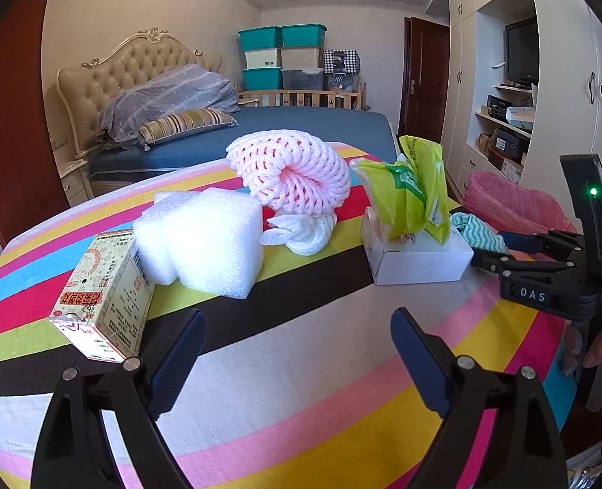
Figure out whether the surface at x=169, y=99 or the surface at x=157, y=326 is nearer the camera. Answer: the surface at x=157, y=326
Distance of the surface at x=179, y=344 from the lens? Answer in metres. Answer: approx. 0.079 meters
Quick one: depth of the surface at x=137, y=117? Answer in metres. Answer: approx. 1.210 meters
The surface at x=295, y=91 — depth? Answer in metres. Answer: approx. 2.874 meters
distance from camera to the surface at x=117, y=172? Answer in metres. Answer: approx. 1.196 meters
How far is the surface at x=157, y=326 to the surface at x=137, y=117? Answer in metres. Answer: approx. 1.670 meters
